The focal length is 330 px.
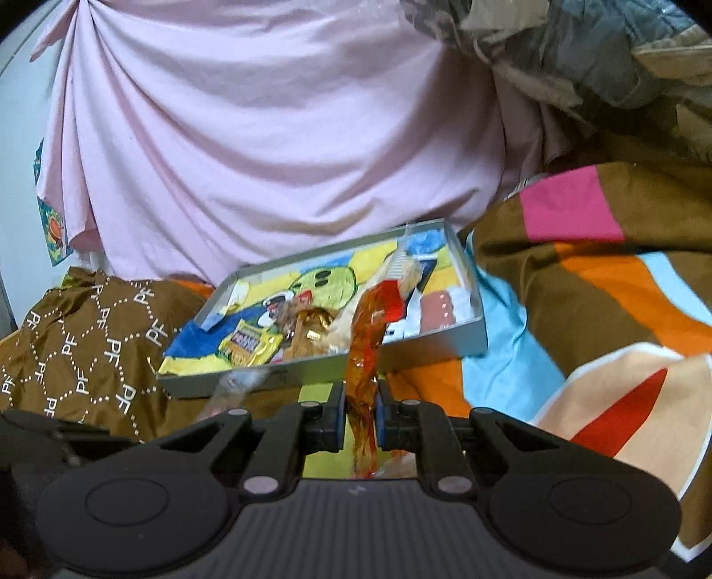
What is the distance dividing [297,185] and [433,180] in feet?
0.670

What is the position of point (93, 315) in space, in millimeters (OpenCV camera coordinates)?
(-392, 9, 371)

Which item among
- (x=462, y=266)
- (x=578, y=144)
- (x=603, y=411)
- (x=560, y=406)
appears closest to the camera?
(x=603, y=411)

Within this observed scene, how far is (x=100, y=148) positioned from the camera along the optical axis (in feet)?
1.473

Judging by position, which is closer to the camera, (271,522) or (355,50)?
(271,522)

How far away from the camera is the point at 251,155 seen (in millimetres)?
462

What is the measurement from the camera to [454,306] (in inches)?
11.78

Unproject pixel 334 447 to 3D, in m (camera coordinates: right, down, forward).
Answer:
(-0.007, 0.041, 0.092)

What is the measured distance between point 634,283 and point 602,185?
107 millimetres

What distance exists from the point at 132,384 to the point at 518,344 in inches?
16.28

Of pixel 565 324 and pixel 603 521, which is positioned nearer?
pixel 603 521

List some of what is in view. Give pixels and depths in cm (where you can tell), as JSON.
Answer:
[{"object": "pink sheet", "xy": [267, 134], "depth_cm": 45.7}, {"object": "shallow grey tray", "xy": [414, 352], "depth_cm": 26.0}, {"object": "red-orange snack packet", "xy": [367, 339]}]

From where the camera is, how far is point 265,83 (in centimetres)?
43.0

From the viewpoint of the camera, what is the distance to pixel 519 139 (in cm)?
41.5

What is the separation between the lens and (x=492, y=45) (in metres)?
0.265

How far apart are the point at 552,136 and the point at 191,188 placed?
1.909 ft

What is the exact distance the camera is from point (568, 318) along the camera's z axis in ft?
0.689

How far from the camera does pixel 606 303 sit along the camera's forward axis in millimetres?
187
